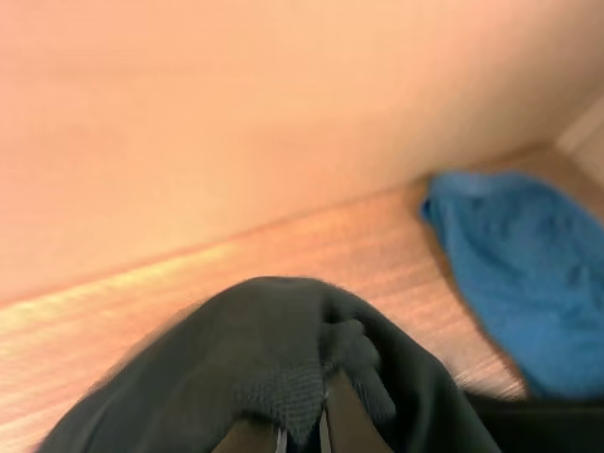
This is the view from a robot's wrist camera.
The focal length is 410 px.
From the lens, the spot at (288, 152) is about 14.2 in away.
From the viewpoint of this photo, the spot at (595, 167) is 23.9 in away.
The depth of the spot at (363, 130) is 15.2 in.
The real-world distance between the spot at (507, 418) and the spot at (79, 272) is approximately 15.5 in.
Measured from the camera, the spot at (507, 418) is 13.8 in away.
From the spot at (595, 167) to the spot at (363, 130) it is 17.6 in.
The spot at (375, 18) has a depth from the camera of 11.2 in.
